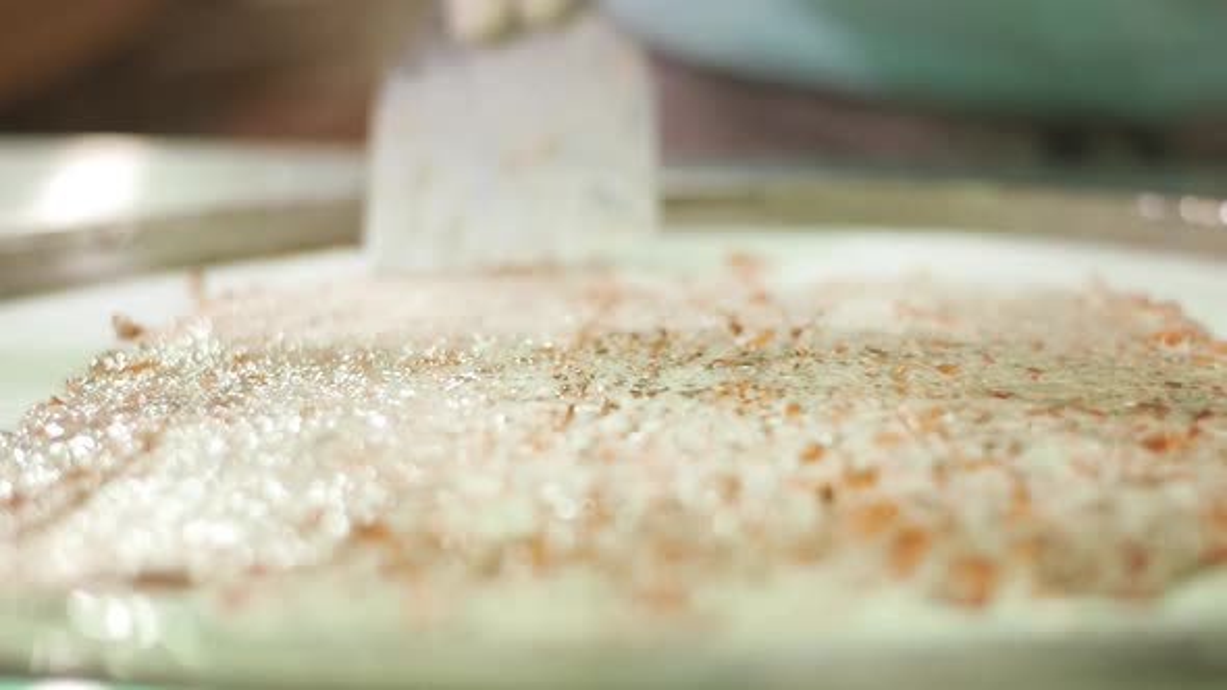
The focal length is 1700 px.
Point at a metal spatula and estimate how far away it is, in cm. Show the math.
Position in the image: (512, 150)
Endpoints: (369, 200), (651, 102)
Apparent size = √((651 - 369)² + (200 - 102)²) = 299 px
Actual size ≈ 9.3 cm
Distance from the camera = focal length · actual size / apparent size = 1700 · 9.3 / 299 = 52.9 cm
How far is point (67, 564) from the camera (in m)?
0.335
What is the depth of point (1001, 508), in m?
0.343
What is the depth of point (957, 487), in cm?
34.9
